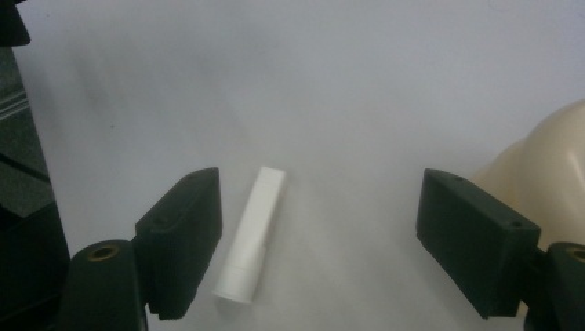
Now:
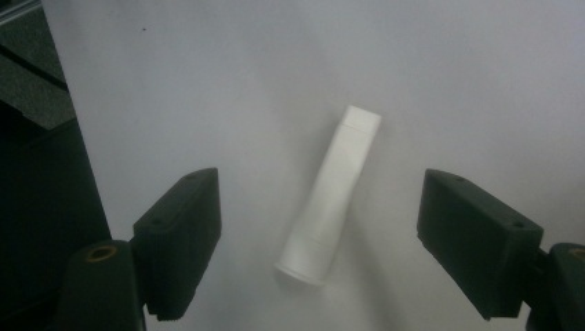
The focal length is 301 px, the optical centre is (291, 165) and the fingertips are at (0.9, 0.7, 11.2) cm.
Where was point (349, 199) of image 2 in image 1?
[266, 234]
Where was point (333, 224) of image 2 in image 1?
[255, 254]
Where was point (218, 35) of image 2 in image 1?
[168, 124]
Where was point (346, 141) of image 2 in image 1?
[261, 192]
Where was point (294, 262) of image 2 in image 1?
[228, 287]
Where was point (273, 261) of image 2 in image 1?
[211, 289]
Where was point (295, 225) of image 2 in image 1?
[228, 259]
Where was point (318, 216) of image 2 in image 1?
[243, 249]
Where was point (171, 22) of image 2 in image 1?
[133, 119]
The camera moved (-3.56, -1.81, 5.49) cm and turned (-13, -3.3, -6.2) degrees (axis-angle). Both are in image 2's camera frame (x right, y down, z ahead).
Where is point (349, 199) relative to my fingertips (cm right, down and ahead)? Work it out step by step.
Match in image 1: (266, 234)
Lens distortion: small
Corrected for the turn = (266, 234) rotated by (13, 3.3, 6.2) degrees = (280, 162)
Disparity in x = 280 - 349 = -69 px
Pixels from centre = 280 - 291 = -11 px
Depth = (focal length * move right - pixels from centre * move ahead) / disparity = (301 * (-3.56) - (-11) * 5.49) / (-69) = (-1071.56 - (-60.39)) / (-69) = -1011.17 / (-69) = 14.7 cm
Right of the camera = (x - centre x) * depth / focal length = (349 - 291) * 14.7 / 301 = 2.8 cm
Down from the camera = (y - centre y) * depth / focal length = (199 - 165) * 14.7 / 301 = 1.7 cm
From the fingertips = (right, down, depth) - fingertips = (2.8, 1.7, 14.7) - (0.9, 0.7, 11.2) = (1.9, 1.0, 3.5) cm
Between the fingers? no
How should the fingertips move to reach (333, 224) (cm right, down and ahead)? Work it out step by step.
Match in image 1: (255, 254)
Lens distortion: small
Corrected for the turn = (255, 254) rotated by (13, 3.3, 6.2) degrees = (268, 180)
Disparity in x = 268 - 333 = -65 px
Pixels from centre = 268 - 291 = -23 px
Depth = (focal length * move right - pixels from centre * move ahead) / disparity = (301 * (-3.56) - (-23) * 5.49) / (-65) = (-1071.56 - (-126.27)) / (-65) = -945.29 / (-65) = 14.5 cm
Right of the camera = (x - centre x) * depth / focal length = (333 - 291) * 14.5 / 301 = 2.0 cm
Down from the camera = (y - centre y) * depth / focal length = (224 - 165) * 14.5 / 301 = 2.8 cm
From the fingertips = (right, down, depth) - fingertips = (2.0, 2.8, 14.5) - (0.9, 0.7, 11.2) = (1.1, 2.1, 3.3) cm
Between the fingers? no
